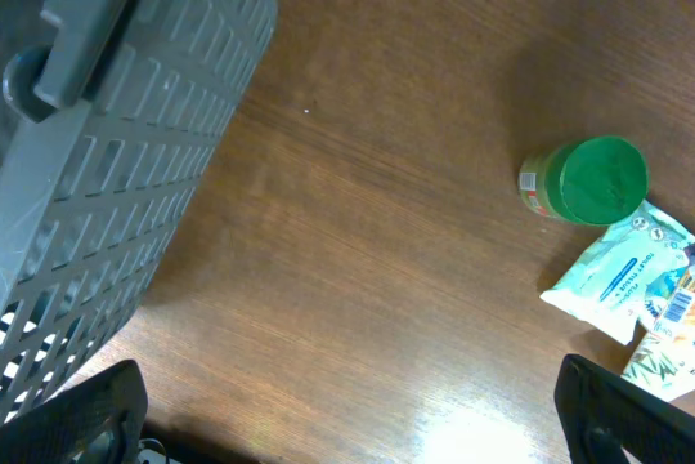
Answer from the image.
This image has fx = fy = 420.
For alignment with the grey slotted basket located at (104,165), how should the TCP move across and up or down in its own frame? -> Left by 105 millimetres / up by 21 millimetres.
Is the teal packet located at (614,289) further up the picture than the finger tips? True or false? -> True.
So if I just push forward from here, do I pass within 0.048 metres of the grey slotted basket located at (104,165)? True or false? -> false
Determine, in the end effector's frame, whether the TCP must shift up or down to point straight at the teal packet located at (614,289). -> Down.
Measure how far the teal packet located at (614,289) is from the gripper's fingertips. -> Roughly 349 millimetres.
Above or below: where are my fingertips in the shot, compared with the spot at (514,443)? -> Above.
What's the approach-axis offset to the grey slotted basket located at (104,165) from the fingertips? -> Approximately 99 millimetres.
